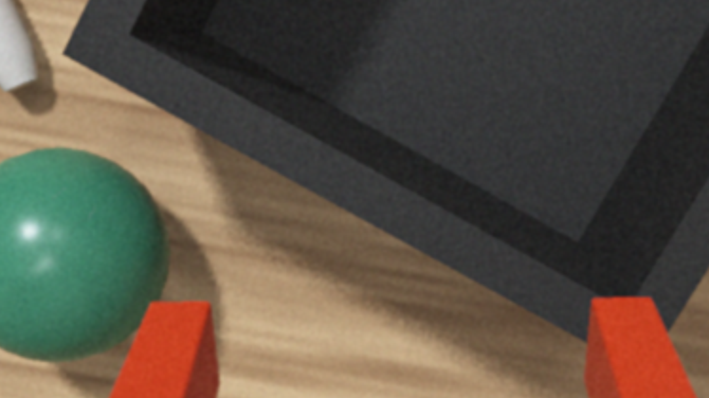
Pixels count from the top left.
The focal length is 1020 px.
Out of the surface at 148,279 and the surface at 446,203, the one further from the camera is the surface at 148,279.
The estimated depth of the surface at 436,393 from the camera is 229 mm.
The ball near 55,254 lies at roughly 186 mm from the camera.
